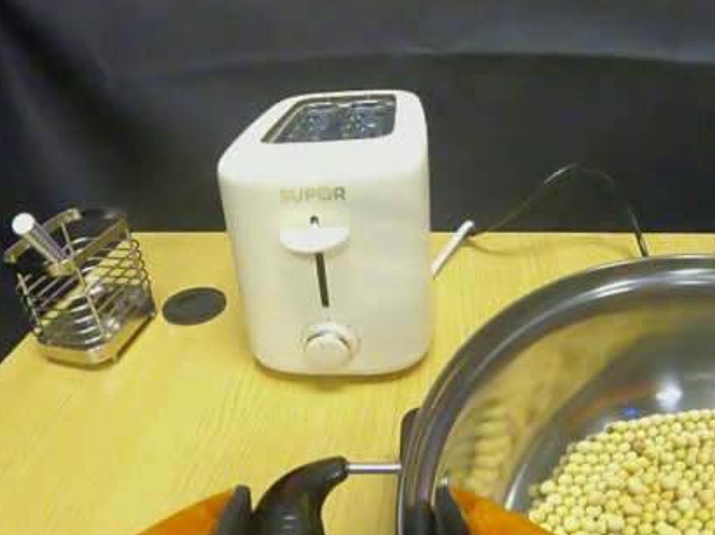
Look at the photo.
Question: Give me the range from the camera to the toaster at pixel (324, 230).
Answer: 0.295 m.

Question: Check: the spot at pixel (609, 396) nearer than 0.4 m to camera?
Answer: Yes.

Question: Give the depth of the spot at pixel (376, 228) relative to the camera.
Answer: 0.298 m.

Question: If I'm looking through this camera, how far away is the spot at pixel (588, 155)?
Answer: 0.590 m.

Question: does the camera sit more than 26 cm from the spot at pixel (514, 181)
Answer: Yes.

